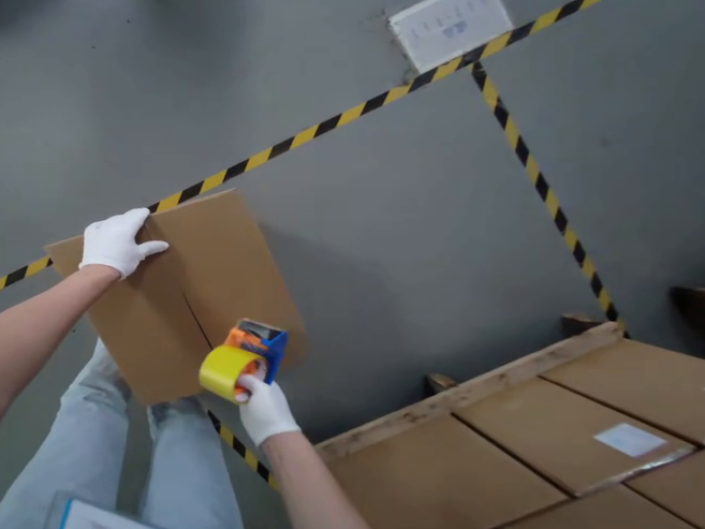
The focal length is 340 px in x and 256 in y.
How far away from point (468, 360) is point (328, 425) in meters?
0.628

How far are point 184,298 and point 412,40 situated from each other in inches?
44.18

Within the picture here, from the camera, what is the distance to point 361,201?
3.833ft

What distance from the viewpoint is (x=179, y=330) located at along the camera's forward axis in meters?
0.528

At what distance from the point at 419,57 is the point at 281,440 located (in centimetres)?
127.3

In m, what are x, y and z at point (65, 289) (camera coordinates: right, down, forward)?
(-0.316, 0.043, 0.307)

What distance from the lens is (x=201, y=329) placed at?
1.794ft

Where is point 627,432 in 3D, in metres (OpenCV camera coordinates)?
(0.652, 0.599, 1.391)

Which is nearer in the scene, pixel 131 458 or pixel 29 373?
pixel 29 373

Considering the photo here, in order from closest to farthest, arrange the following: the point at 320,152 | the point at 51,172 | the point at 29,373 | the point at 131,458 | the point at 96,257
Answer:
the point at 29,373 < the point at 96,257 < the point at 131,458 < the point at 51,172 < the point at 320,152

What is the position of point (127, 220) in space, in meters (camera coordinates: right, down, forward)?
(-0.312, -0.088, 0.427)

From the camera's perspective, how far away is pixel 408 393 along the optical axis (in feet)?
4.918

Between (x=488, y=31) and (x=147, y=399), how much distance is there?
1.522 metres

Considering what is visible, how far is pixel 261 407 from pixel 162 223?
373mm

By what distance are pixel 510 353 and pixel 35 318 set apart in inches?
69.50

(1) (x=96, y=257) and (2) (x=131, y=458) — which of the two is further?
(2) (x=131, y=458)

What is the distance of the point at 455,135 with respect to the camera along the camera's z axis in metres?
1.269

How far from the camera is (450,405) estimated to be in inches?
58.34

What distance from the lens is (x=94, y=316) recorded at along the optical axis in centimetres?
46.5

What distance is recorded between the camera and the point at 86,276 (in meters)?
0.336

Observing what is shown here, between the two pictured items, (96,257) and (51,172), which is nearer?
(96,257)

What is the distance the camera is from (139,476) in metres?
0.498

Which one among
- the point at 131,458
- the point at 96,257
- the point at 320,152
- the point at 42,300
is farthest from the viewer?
the point at 320,152
